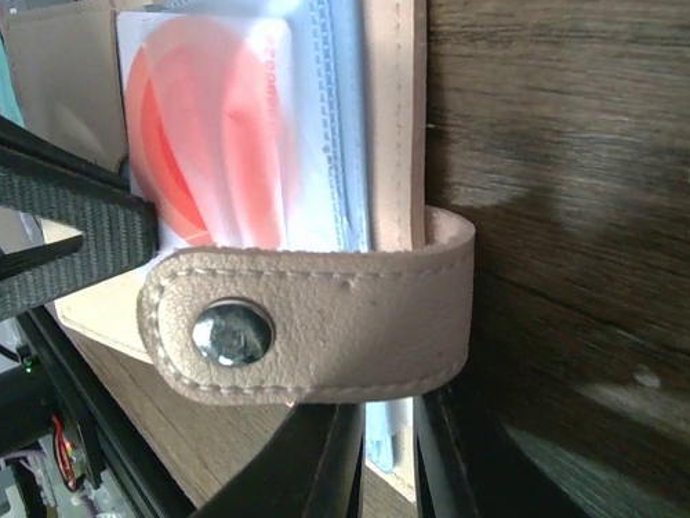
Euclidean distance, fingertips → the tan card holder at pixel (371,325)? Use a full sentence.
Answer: The separation between the fingertips and the tan card holder at pixel (371,325) measures 1.2 in.
